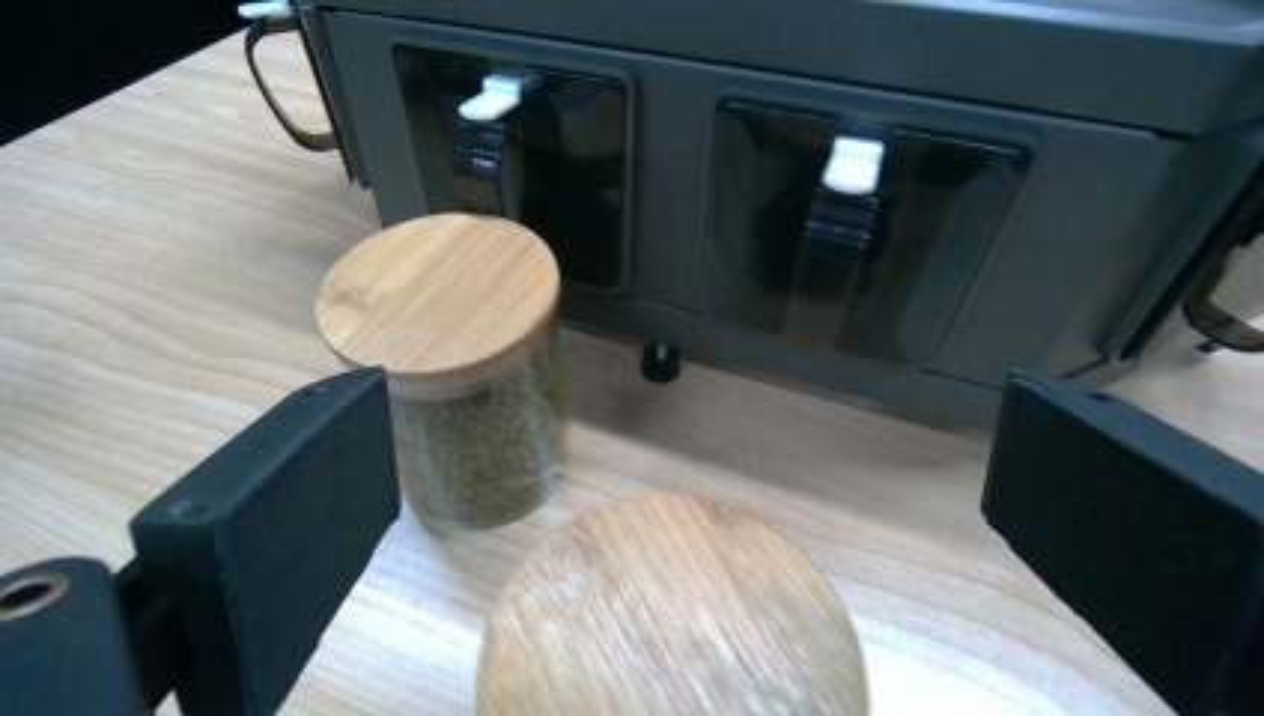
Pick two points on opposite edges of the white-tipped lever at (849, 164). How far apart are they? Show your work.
Real size ~ 1.3 cm
Edges: (829, 161), (882, 171)
Size in the image = sqrt((882 - 829)**2 + (171 - 161)**2) = 54 px
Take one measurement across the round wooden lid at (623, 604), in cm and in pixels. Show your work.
Real size ~ 6.4 cm
Edges: (496, 604), (842, 604)
Size in the image = 842 - 496 = 346 px
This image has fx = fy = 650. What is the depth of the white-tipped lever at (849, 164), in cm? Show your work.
Distance = focal length * real size / size in the image = 650 * 1.3 / 54 = 15.6 cm
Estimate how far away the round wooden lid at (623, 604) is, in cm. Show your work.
Distance = focal length * real size / size in the image = 650 * 6.4 / 346 = 12.0 cm
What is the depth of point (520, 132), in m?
0.204
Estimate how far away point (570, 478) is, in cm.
23.9
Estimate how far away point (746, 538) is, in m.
0.128
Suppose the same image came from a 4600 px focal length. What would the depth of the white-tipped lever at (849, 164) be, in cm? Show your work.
Distance = focal length * real size / size in the image = 4600 * 1.3 / 54 = 110.7 cm
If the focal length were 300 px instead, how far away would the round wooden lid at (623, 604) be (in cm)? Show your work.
Distance = focal length * real size / size in the image = 300 * 6.4 / 346 = 5.5 cm
